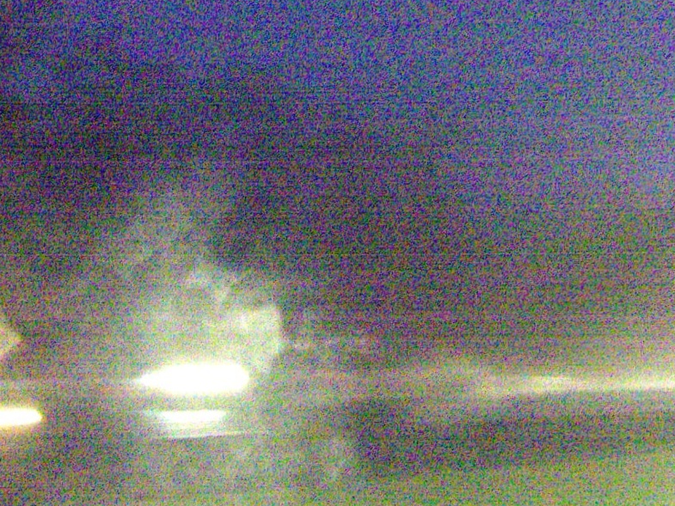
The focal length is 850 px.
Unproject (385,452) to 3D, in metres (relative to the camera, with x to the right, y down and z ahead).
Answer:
(0.35, 1.43, 6.40)

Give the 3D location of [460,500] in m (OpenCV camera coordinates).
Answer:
(0.51, 1.02, 3.67)

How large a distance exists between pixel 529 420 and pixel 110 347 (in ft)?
98.3

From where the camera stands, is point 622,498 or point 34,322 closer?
point 622,498

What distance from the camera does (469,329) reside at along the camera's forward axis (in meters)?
57.7

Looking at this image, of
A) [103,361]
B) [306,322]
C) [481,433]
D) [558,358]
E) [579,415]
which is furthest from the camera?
[558,358]

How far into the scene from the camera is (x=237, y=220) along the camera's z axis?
7749 cm

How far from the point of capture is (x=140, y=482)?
5065 mm

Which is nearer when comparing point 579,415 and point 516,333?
point 579,415

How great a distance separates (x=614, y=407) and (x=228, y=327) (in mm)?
34015

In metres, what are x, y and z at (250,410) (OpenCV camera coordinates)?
(-1.45, 2.50, 13.85)

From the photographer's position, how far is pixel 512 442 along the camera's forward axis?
724cm

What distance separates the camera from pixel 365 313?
54.6 metres

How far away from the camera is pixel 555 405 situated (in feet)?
25.2

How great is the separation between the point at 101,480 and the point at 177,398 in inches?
321

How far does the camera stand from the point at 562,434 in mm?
7699

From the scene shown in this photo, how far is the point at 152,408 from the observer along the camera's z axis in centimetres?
1260

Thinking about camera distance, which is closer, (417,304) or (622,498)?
(622,498)

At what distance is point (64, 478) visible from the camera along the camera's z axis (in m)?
4.73

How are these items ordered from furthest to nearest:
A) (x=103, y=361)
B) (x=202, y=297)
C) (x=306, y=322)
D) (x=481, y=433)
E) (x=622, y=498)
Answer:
(x=202, y=297) → (x=306, y=322) → (x=103, y=361) → (x=481, y=433) → (x=622, y=498)

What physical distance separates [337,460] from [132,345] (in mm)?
31564

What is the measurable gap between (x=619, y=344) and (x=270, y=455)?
192 ft

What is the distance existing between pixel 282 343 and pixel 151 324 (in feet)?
22.9
